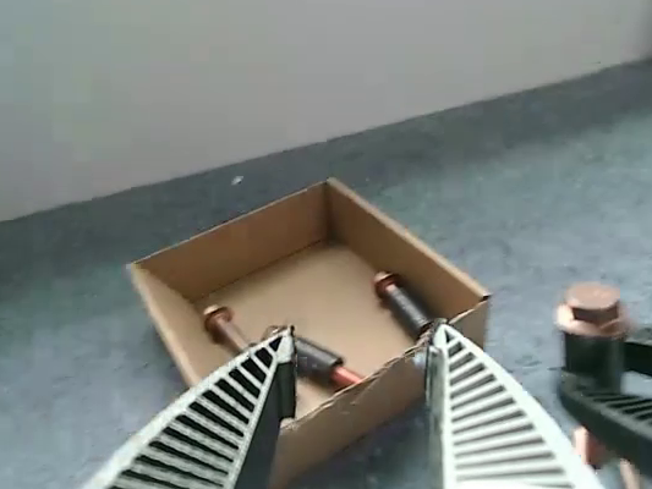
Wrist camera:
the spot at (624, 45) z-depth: 57 centimeters
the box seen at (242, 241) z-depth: 37 centimeters
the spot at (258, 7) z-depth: 44 centimeters
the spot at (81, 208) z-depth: 48 centimeters
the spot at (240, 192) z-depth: 47 centimeters
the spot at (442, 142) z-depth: 50 centimeters
